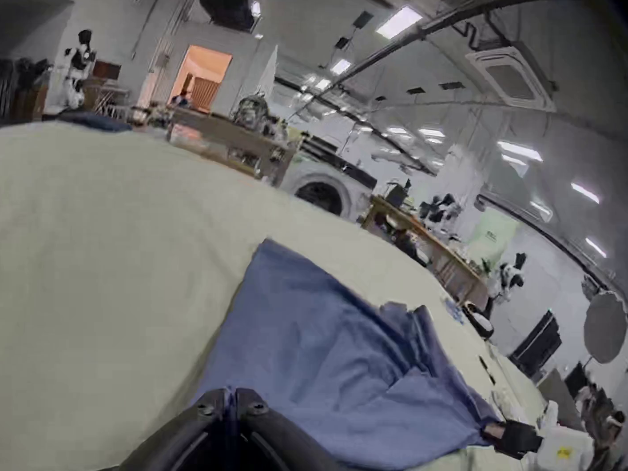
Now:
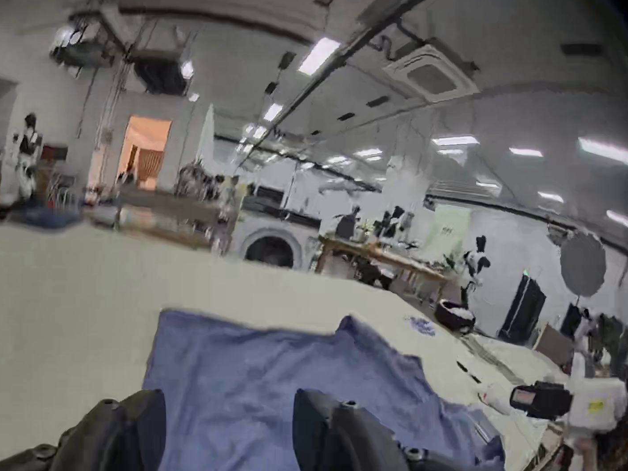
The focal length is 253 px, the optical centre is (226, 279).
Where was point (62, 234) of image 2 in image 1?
[113, 136]
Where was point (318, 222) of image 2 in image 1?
[373, 182]
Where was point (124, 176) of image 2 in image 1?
[177, 99]
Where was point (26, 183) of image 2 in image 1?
[75, 95]
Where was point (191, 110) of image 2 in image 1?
[255, 48]
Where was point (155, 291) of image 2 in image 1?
[211, 200]
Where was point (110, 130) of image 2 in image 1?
[168, 55]
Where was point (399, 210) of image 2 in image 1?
[450, 198]
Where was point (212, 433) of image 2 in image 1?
[267, 343]
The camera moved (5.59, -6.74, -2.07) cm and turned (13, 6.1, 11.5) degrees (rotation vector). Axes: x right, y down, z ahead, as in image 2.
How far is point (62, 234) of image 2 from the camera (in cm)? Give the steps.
In image 1: (113, 136)
Lens distortion: too large to triangulate
Depth ~ 83.0 cm
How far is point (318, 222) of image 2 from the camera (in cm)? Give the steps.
In image 1: (373, 182)
Lens distortion: too large to triangulate
Depth ~ 166.8 cm
